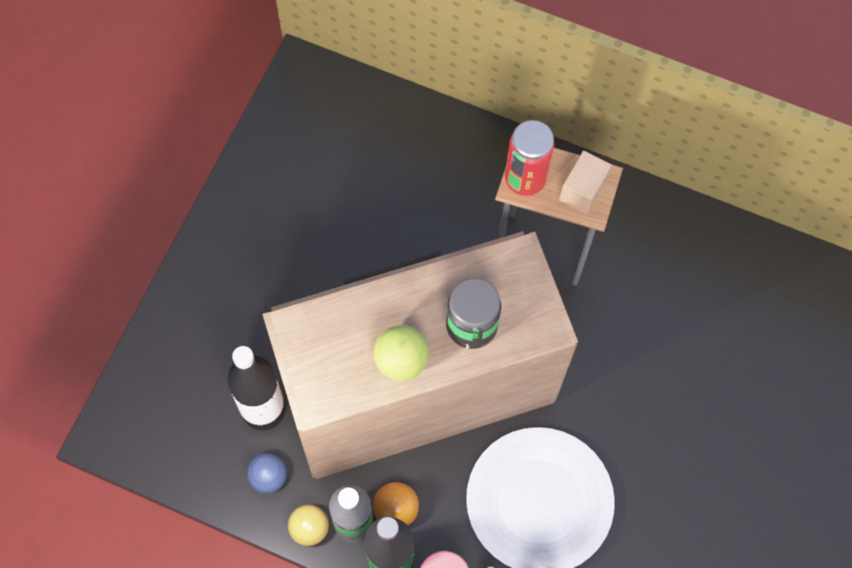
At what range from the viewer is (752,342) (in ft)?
7.637

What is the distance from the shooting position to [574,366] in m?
2.308

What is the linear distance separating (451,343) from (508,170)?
0.297 meters

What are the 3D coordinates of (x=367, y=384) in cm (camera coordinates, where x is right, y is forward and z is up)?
(-8.7, 195.8, -15.0)

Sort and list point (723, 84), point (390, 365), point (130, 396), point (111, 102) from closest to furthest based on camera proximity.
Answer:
point (390, 365), point (723, 84), point (130, 396), point (111, 102)

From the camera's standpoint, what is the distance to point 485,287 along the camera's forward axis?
1.901 metres

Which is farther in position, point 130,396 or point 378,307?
point 130,396

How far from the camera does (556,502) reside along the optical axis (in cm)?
221.7

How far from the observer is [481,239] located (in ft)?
7.850

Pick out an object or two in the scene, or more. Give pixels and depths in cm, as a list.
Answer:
- box (585, 182): 206.4 cm

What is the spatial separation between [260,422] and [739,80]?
1670 mm

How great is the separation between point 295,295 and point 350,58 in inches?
19.50

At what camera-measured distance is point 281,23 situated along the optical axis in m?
2.516

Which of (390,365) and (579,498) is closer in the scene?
(390,365)

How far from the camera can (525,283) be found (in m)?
2.018

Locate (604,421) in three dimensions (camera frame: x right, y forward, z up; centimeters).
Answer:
(30.9, 227.3, -23.7)

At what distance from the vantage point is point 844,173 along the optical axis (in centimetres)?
217.5

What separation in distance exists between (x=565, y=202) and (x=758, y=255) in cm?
47.6
